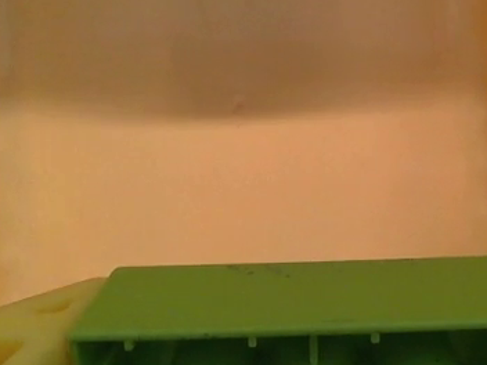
**Is the green brick at pixel x=388, y=349 left or right of the gripper, and by how much? A rough figure will do.**
9 millimetres right

